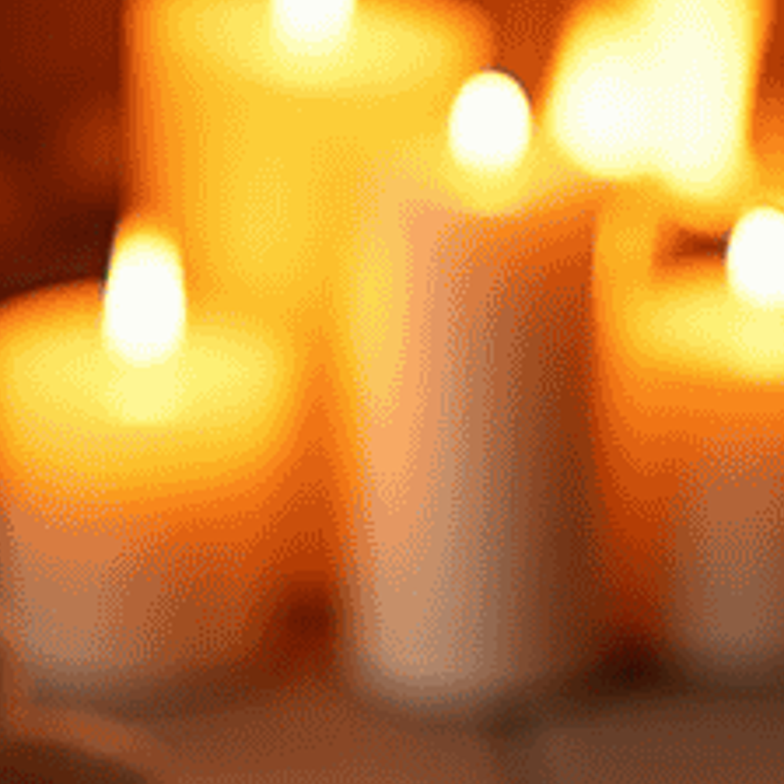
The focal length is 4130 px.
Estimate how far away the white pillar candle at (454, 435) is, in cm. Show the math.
Edge pixels: (466, 80), (474, 714)
Physical span ≈ 23.8 cm
Span in pixels = sqrt((474 - 466)^2 + (714 - 80)^2) = 634 px
Distance from the camera = focal length * physical span / span in pixels = 4130 * 23.8 / 634 = 155.0 cm
